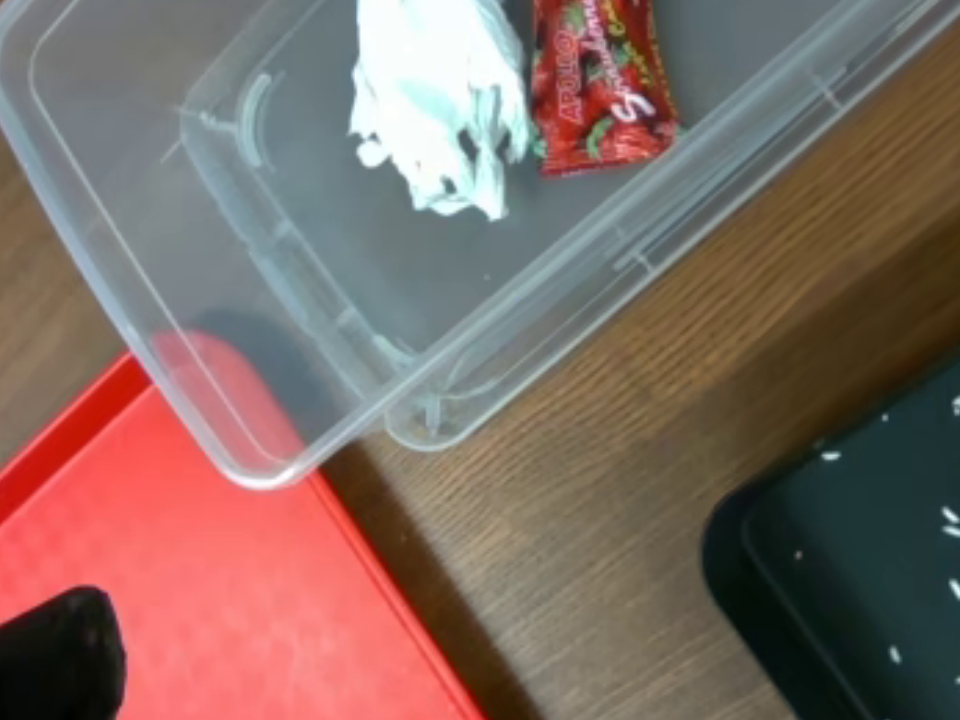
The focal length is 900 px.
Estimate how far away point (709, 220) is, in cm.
32.0
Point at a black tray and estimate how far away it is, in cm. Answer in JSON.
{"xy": [831, 566], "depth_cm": 30.6}
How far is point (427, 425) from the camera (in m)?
0.348
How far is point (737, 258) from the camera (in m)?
0.318
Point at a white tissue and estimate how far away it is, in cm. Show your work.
Pixel: (438, 56)
Opposite edges: (355, 67), (521, 67)
Apparent size = 521 − 355 = 166 px
True size ≈ 6.2 cm
Depth = focal length × true size / apparent size = 900 × 6.2 / 166 = 33.6 cm
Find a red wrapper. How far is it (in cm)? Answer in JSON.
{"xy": [598, 90], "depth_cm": 31.1}
